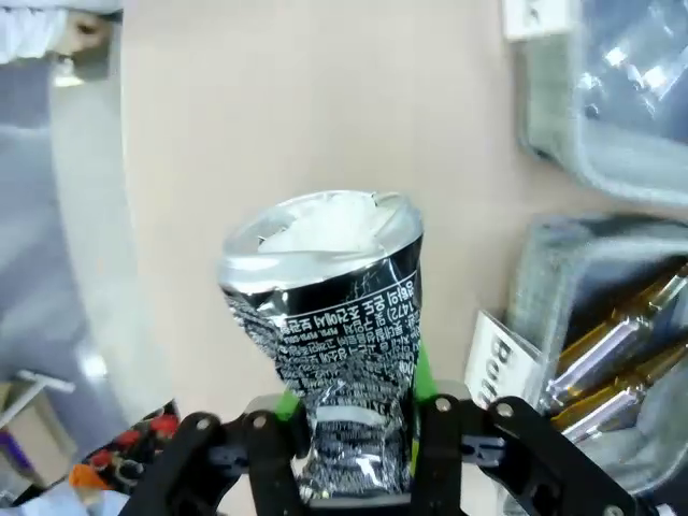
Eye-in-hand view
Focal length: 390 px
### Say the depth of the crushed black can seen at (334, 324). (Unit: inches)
4

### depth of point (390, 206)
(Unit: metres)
0.10

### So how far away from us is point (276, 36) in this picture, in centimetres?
24

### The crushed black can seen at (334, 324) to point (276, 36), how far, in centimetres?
23

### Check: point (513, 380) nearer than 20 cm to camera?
no

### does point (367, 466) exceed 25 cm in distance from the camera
no

